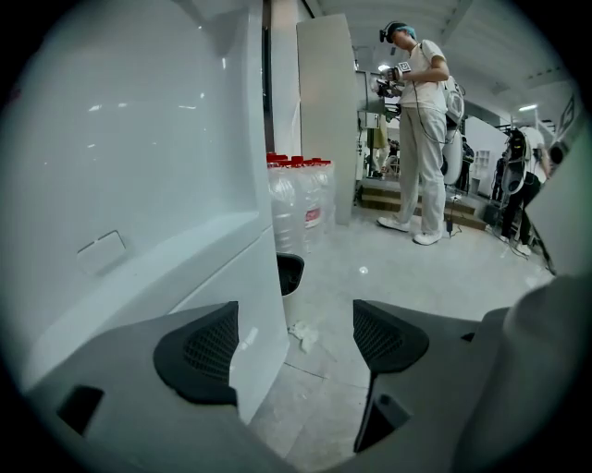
Which of pixel (352, 263) or the door at (252, 304) is the shorter distance from the camera?
A. pixel (352, 263)
B. the door at (252, 304)
=> B
From where this photo was taken, how far away is pixel (337, 206)?
A. 108 centimetres
B. 56 centimetres
=> A
So how far away from us is pixel (324, 257) in this picture?
A. 16 centimetres
B. 75 centimetres
C. 34 centimetres
D. 7 centimetres
=> B
What is the distance between the camera and pixel (355, 251)?
A. 78 centimetres
B. 254 centimetres
C. 141 centimetres
D. 43 centimetres
=> A
Please estimate how far pixel (205, 296) lies from the door at (252, 304).
A. 25 centimetres
B. 13 centimetres
C. 4 centimetres
D. 7 centimetres
=> D
